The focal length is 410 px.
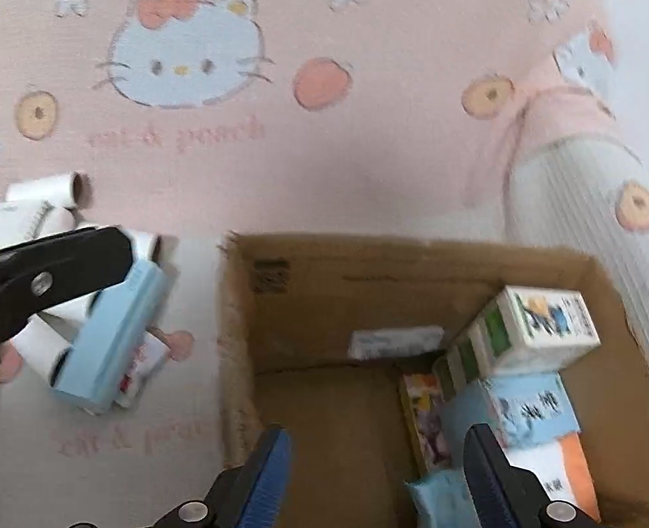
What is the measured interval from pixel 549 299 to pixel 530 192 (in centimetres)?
17.8

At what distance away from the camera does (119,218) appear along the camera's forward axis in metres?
0.492

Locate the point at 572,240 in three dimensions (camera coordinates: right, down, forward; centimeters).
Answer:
(25.2, -3.2, 36.1)

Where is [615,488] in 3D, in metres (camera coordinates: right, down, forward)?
(0.241, 0.180, 0.233)

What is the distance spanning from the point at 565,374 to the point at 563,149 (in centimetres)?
25.4

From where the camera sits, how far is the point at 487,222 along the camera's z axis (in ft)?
1.618

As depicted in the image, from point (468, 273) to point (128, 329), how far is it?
313mm

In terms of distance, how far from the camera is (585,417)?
0.279m

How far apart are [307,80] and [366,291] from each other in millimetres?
295

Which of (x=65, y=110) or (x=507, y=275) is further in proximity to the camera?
(x=65, y=110)

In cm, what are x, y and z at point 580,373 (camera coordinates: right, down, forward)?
(22.4, 9.0, 29.5)

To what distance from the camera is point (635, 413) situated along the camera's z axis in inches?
9.22

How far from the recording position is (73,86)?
39.3 centimetres

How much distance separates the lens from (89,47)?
371mm

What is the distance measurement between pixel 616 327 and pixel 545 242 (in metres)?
0.140

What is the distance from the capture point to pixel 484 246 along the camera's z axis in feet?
0.908

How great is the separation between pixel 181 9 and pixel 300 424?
0.451 metres

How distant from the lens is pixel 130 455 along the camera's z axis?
310 millimetres

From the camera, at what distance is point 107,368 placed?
1.082 ft
